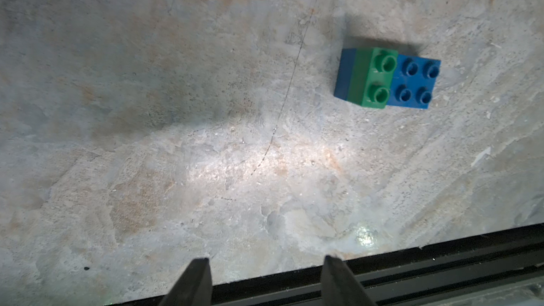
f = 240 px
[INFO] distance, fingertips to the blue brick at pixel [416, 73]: 14.4 cm
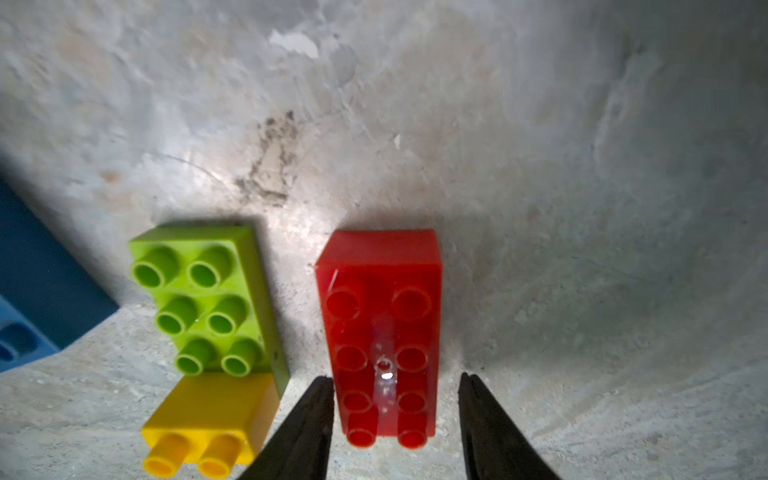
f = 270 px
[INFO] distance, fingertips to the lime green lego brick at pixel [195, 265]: 7.2 cm
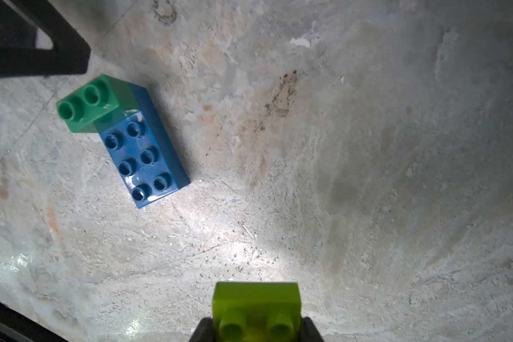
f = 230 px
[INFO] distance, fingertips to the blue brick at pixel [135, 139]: 11.6 cm
